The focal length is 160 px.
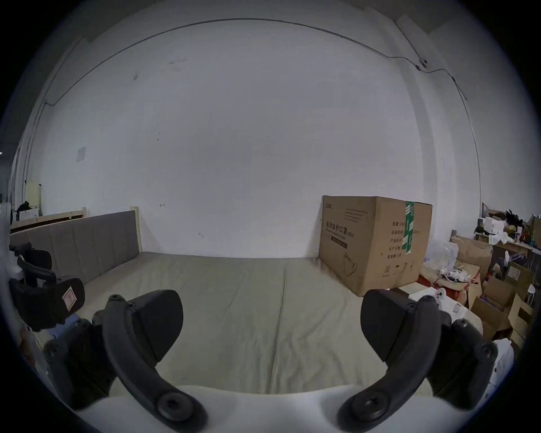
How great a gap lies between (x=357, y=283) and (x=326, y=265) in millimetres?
384

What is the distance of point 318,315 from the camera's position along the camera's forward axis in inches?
21.58

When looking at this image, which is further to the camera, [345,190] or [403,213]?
[345,190]

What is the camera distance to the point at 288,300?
25.97 inches

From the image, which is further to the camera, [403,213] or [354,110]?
[354,110]

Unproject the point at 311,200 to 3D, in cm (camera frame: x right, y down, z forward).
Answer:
(31.3, -12.8, 119.0)

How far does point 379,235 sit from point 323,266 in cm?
51.3

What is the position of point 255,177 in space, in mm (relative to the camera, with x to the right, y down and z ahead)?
(-104, -285, 1127)

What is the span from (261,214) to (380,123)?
4.709 feet

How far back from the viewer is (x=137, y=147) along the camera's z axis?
3.206ft

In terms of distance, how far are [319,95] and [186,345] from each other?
1.735m

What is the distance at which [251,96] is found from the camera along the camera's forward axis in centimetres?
103.2

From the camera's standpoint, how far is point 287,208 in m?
1.180

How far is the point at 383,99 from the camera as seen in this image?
1.088 metres

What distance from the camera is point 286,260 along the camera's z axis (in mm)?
1150

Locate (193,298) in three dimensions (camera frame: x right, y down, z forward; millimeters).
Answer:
(-346, 368, 610)

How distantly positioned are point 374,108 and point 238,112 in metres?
1.284

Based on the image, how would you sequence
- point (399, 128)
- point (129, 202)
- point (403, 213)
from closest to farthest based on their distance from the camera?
point (403, 213)
point (129, 202)
point (399, 128)

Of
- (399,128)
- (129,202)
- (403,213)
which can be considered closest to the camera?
(403,213)

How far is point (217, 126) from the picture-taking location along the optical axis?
104.6 cm

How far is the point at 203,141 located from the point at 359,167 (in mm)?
1272

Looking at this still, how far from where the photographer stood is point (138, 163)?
39.36 inches

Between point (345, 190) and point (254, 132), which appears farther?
point (345, 190)
